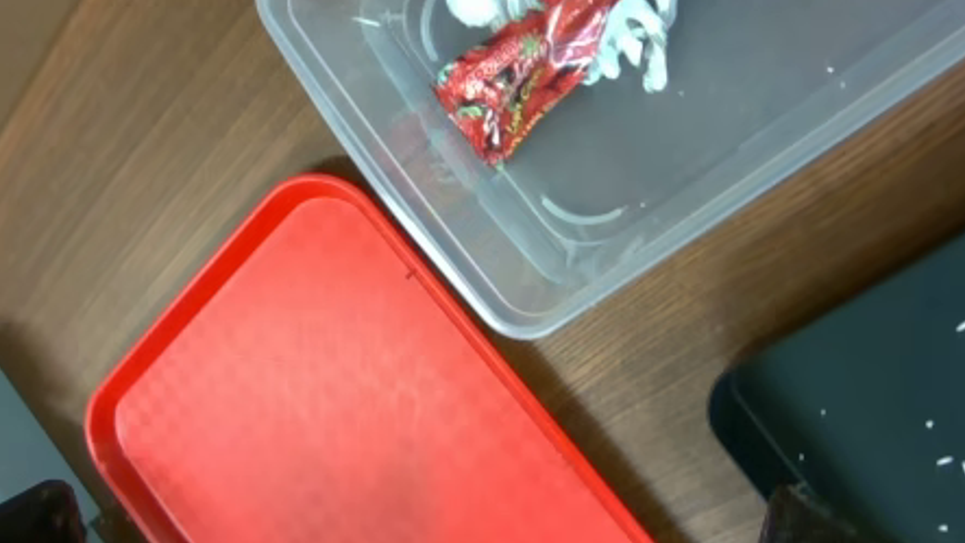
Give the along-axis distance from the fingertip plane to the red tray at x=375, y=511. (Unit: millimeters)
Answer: 254
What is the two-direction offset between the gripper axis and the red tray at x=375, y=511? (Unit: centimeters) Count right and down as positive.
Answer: -2.9, 24.7
